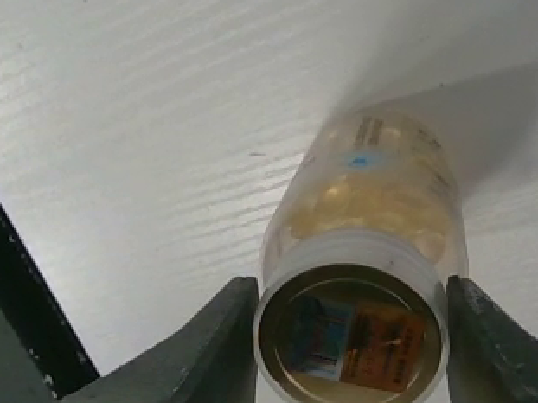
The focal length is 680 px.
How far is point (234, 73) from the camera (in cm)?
21.5
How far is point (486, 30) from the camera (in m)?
0.20
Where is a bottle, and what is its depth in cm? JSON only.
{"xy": [364, 244], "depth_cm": 13.5}
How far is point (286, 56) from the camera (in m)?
0.21
